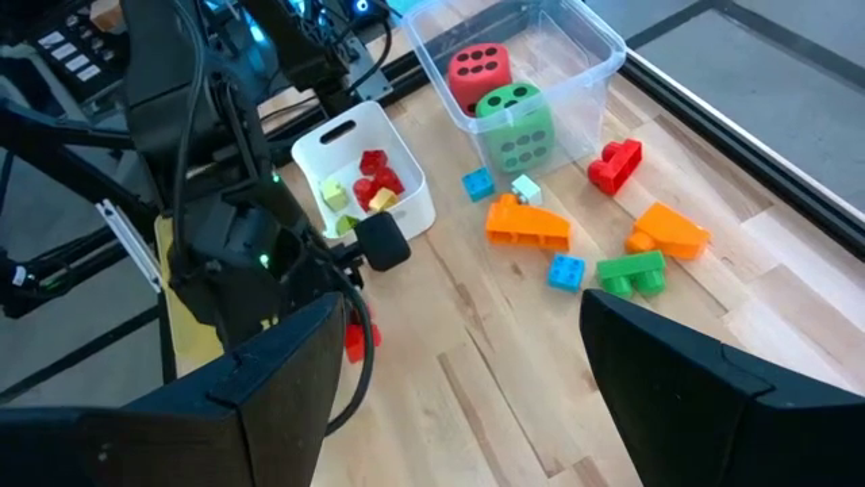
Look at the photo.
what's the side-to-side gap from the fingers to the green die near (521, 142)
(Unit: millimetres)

right: 89

